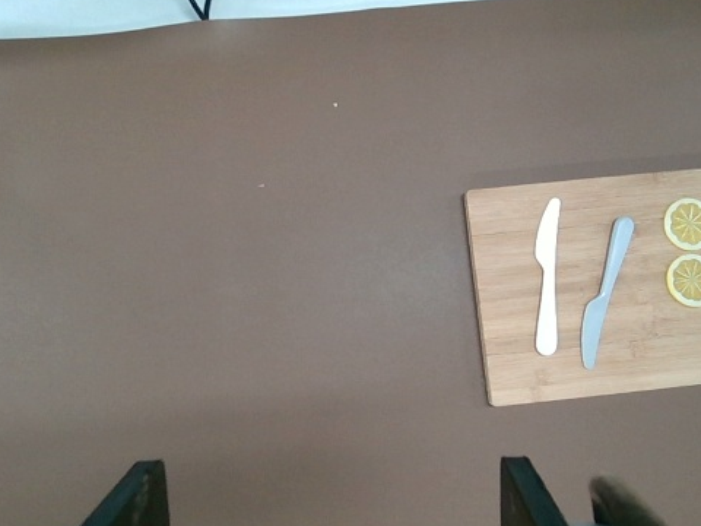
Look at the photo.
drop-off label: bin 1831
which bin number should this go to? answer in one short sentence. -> it should go to bin 1831.
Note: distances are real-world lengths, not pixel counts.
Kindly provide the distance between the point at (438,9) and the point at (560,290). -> Around 35.7cm.
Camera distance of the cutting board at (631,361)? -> Around 60.1cm.
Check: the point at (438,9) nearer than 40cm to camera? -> No.
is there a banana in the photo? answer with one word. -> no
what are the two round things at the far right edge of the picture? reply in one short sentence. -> they're lemon slices.
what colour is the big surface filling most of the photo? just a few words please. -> a greyish brown
